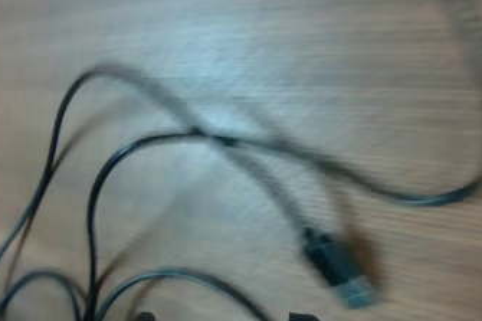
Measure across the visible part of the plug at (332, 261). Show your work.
Physical size ≈ 3.5 cm
Edge pixels: (307, 229), (367, 305)
Size in pixels = √((367 − 307)² + (305 − 229)²) = 97 px
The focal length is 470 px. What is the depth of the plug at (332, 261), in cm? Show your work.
Depth = focal length × physical size / size in pixels = 470 × 3.5 / 97 = 17.0 cm
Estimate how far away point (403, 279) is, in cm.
16.3
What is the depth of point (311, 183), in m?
0.18
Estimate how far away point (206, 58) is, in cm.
20.9
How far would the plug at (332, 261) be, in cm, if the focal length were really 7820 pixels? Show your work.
Depth = focal length × physical size / size in pixels = 7820 × 3.5 / 97 = 282.2 cm
